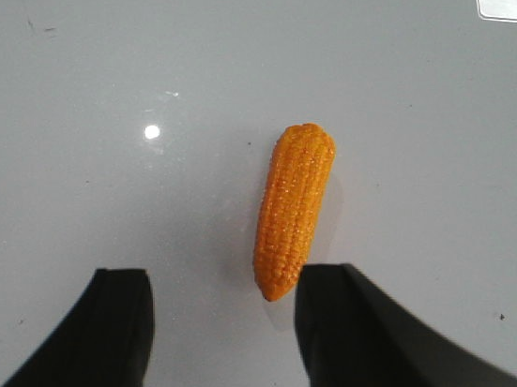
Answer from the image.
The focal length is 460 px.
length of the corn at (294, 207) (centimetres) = 14
